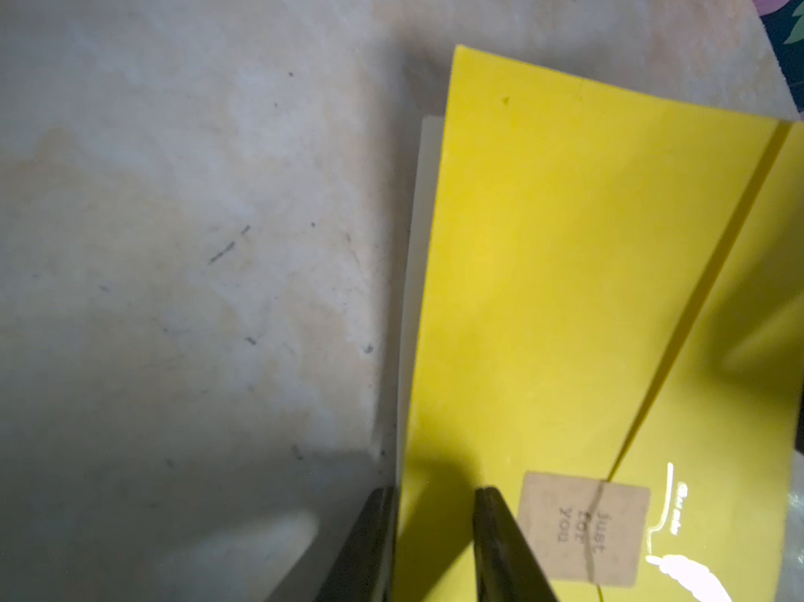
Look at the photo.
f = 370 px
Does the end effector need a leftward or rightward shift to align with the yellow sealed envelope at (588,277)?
right
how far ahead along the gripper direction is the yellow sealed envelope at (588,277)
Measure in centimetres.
approximately 2.5 centimetres
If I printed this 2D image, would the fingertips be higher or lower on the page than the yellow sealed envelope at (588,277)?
lower
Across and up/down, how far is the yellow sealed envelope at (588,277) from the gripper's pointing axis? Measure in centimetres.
right: 3.8 centimetres, up: 4.8 centimetres
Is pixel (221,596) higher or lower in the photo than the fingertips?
lower
